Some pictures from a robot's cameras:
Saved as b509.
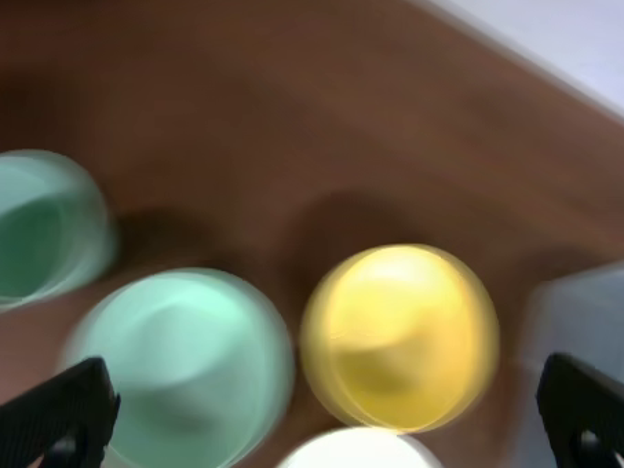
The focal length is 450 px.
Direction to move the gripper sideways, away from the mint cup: right.
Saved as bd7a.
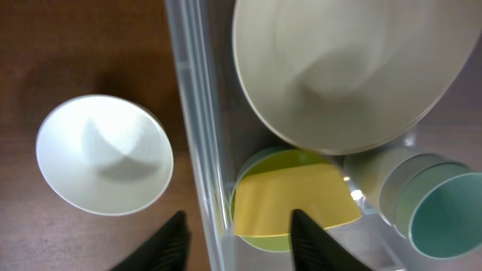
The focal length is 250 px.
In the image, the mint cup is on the right.
